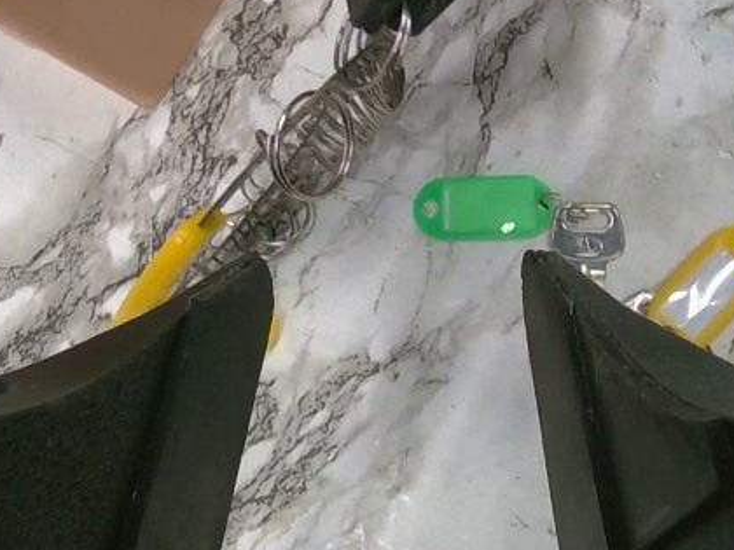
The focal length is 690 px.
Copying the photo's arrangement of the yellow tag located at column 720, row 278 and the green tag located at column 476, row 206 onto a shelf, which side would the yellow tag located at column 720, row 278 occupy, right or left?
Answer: Right.
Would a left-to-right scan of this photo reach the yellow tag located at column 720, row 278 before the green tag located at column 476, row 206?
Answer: No.
